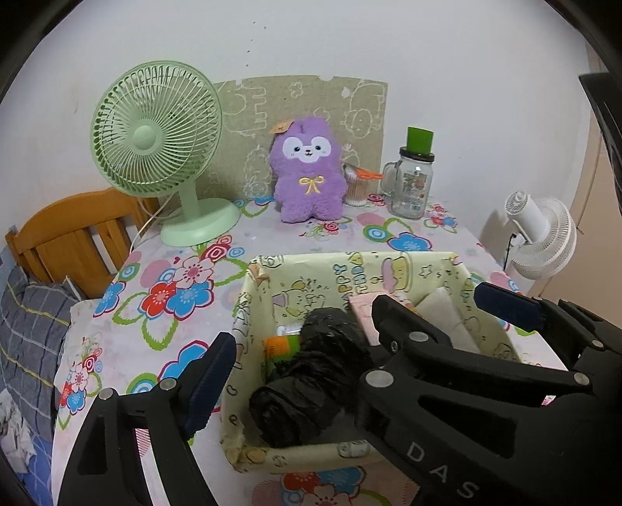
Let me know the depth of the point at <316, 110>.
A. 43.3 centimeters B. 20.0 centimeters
A. 43.3 centimeters

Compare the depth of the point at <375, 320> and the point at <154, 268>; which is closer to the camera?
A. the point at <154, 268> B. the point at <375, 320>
B. the point at <375, 320>

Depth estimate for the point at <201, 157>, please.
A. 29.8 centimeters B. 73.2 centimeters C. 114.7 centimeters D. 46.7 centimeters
A. 29.8 centimeters

